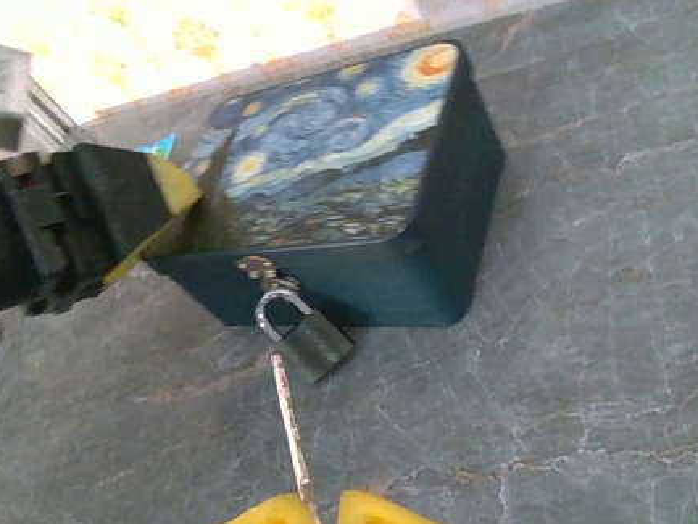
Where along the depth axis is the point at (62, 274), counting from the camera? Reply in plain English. The camera is separated from the point at (62, 274) by 283 millimetres.
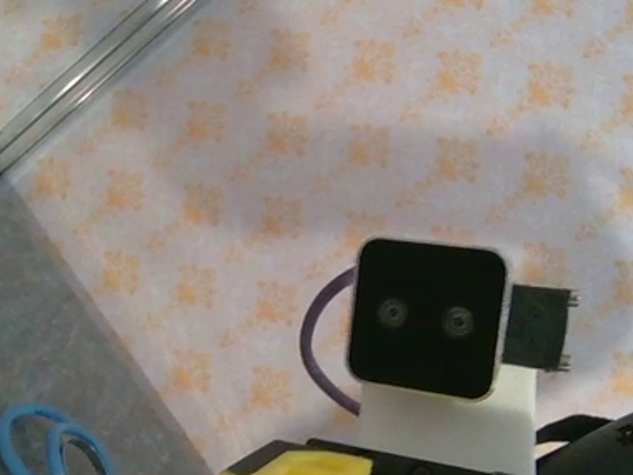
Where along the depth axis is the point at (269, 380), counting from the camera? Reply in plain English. The camera is separated from the point at (269, 380) by 711 millimetres.
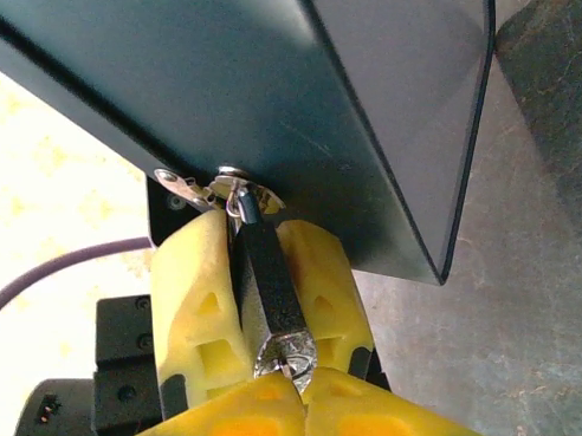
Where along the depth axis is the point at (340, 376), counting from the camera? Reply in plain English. The camera is separated from the point at (340, 376) by 85 millimetres.
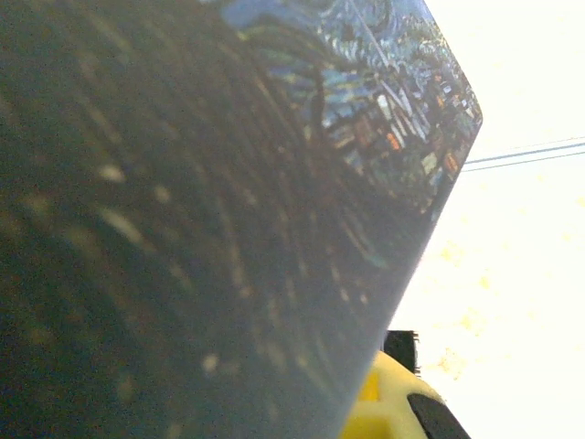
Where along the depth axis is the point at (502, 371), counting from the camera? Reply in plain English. The camera is separated from the point at (502, 371) by 661 millimetres.
